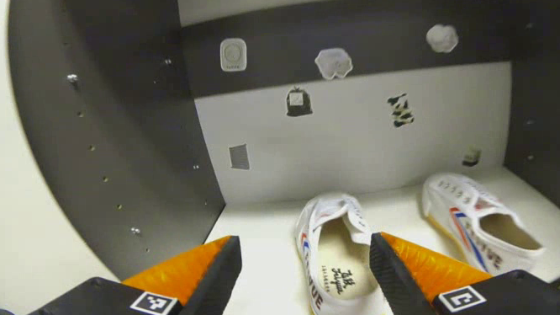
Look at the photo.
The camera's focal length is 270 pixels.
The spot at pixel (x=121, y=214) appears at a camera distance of 207 mm.
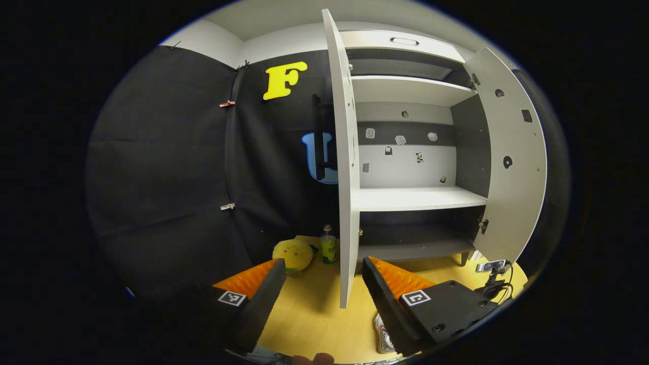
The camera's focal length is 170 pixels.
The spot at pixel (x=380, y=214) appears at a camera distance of 685 mm.
